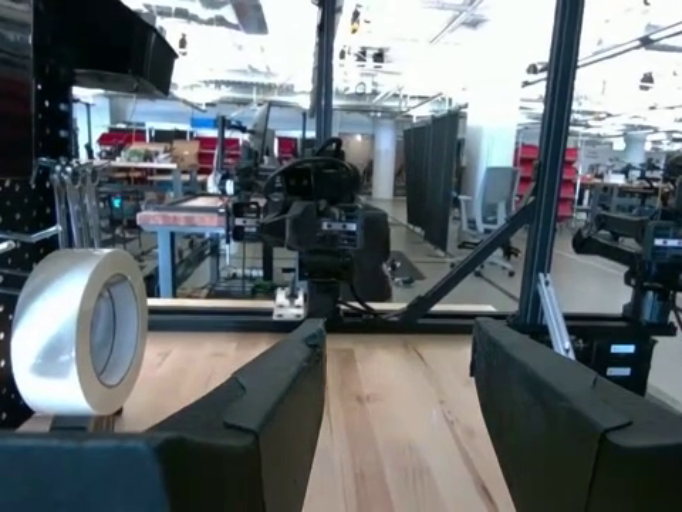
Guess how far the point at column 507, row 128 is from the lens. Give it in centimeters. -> 499
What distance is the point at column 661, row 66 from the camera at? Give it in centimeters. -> 456
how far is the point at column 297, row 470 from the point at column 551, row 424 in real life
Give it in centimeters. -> 4
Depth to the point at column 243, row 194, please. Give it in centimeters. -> 196
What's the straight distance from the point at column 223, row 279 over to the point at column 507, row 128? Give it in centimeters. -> 355
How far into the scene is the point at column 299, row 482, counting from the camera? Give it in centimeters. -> 8
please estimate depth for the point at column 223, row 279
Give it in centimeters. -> 321
